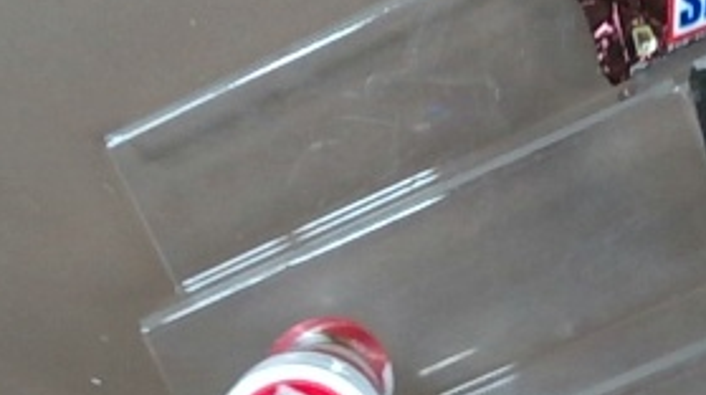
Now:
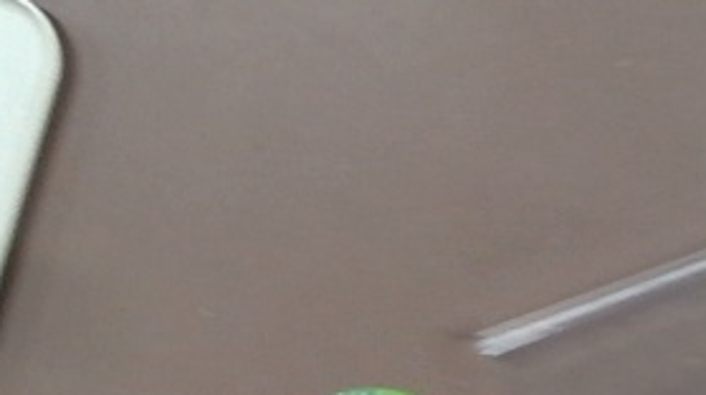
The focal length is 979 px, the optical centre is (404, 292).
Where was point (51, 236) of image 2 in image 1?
out of view
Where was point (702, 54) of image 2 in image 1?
out of view
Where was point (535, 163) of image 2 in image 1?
out of view
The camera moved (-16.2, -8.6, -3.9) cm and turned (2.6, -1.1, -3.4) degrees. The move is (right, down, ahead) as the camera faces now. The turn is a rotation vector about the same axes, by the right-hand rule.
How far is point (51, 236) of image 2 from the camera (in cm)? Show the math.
In image 1: out of view, so can't triangulate
Depth ~ 52.5 cm
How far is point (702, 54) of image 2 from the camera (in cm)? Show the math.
In image 1: out of view, so can't triangulate
Depth ~ 48.8 cm
